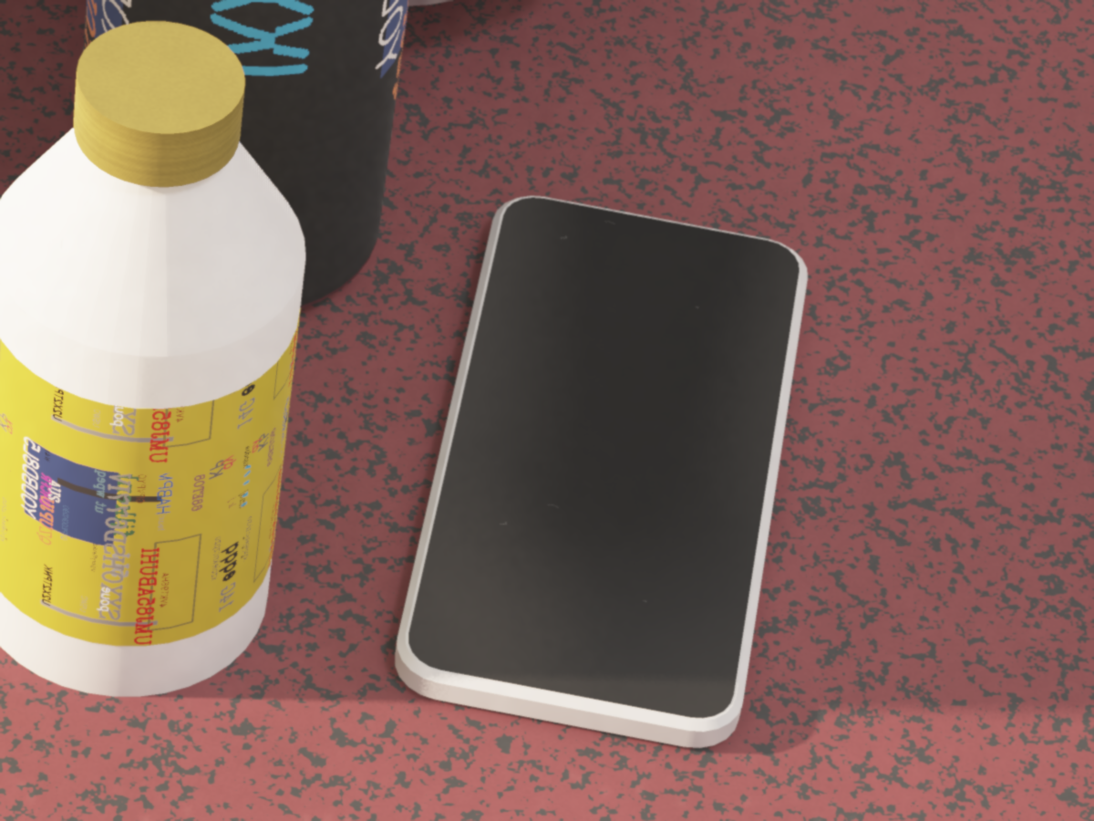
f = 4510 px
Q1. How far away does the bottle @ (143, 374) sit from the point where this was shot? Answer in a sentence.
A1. Its depth is about 81.8 cm.

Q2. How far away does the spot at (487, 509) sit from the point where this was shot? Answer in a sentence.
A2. Its depth is about 91.7 cm.

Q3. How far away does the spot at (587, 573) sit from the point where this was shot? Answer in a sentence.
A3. Its depth is about 90.8 cm.

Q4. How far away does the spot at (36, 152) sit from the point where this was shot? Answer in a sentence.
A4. Its depth is about 98.7 cm.

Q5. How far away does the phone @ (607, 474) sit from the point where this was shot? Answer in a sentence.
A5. Its depth is about 92.8 cm.

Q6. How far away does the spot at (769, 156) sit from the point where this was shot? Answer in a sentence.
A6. Its depth is about 101.5 cm.

